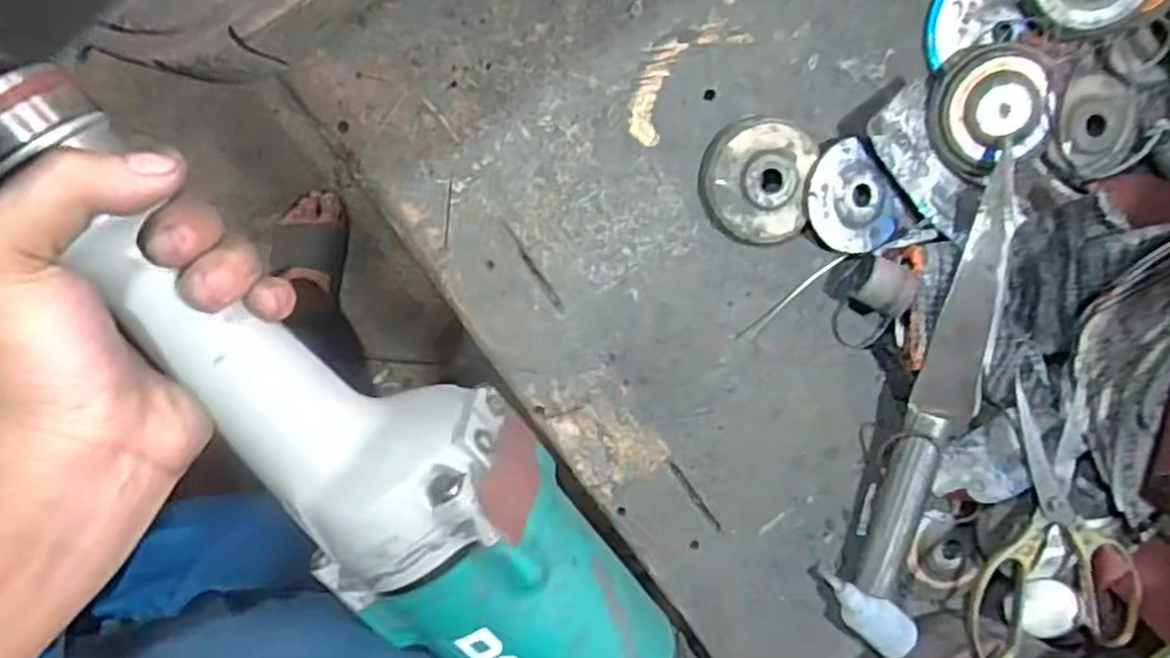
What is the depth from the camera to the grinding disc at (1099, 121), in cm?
52.7
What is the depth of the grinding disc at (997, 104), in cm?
50.9
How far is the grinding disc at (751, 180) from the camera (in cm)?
50.9
